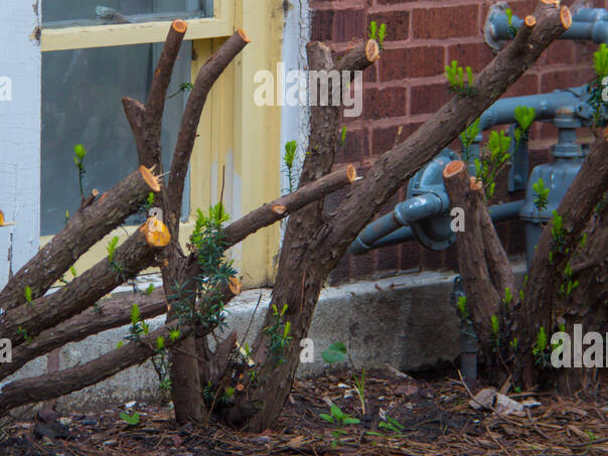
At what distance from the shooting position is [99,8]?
9752mm

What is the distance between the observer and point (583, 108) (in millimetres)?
10625

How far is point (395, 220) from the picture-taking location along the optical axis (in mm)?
9878

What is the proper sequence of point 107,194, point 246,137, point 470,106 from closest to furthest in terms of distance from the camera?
point 107,194 → point 470,106 → point 246,137

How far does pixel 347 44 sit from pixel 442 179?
1.90ft

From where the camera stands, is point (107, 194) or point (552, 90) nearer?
point (107, 194)

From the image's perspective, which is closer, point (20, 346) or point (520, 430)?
point (20, 346)

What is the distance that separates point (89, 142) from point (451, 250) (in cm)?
166

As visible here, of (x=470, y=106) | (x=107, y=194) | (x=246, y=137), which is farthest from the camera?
(x=246, y=137)

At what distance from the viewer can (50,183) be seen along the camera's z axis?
388 inches

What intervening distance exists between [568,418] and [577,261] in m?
0.48

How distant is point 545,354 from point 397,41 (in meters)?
1.19

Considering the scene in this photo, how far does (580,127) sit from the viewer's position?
1098 centimetres

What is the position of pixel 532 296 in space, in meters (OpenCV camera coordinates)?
(0.69, 0.21, 9.84)

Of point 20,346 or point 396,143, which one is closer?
point 20,346

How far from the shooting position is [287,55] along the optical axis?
1022 centimetres

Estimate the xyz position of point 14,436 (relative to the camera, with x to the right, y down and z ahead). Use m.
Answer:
(-0.81, 0.58, 9.08)

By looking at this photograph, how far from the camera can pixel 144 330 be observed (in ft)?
24.5

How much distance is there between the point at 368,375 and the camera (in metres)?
10.5

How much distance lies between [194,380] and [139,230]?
7.07 feet

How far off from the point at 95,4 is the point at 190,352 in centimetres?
134

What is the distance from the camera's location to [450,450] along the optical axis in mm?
9263

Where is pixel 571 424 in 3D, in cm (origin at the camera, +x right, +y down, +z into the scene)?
(80, 58, 973)
